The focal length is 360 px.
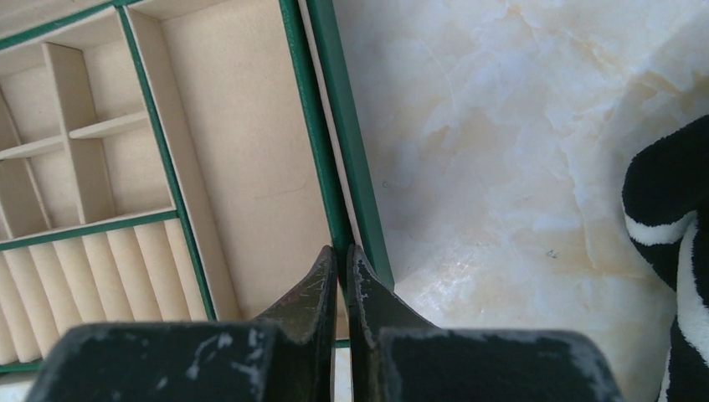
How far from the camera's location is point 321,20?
14.2 centimetres

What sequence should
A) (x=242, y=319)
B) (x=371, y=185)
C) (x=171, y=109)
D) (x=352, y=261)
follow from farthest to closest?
(x=371, y=185) → (x=242, y=319) → (x=171, y=109) → (x=352, y=261)

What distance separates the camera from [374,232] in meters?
0.176

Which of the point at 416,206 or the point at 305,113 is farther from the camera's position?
the point at 416,206

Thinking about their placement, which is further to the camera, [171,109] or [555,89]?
[555,89]

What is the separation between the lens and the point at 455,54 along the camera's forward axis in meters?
0.188

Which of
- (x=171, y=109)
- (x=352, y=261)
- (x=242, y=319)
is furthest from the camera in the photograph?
(x=242, y=319)

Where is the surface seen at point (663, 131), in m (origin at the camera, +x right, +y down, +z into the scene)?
(0.156, -0.035, 0.182)

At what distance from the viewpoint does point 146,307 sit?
175 mm

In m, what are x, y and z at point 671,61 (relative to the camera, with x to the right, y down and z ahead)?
(0.155, -0.068, 0.176)

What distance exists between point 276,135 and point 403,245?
10.0 centimetres

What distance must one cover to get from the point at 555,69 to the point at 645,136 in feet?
0.190

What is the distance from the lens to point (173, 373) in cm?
3.0

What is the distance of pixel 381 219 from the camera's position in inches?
8.27

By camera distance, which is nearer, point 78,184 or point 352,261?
point 352,261

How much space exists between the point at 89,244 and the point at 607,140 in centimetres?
26.5

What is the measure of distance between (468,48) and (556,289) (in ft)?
0.464

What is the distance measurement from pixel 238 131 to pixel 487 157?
0.129m

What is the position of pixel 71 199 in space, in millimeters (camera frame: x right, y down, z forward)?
(-141, -1, 179)

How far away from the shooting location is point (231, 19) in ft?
0.481

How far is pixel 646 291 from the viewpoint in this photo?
19.7cm

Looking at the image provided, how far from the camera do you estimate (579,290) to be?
0.202 meters

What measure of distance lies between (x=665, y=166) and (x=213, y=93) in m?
0.194
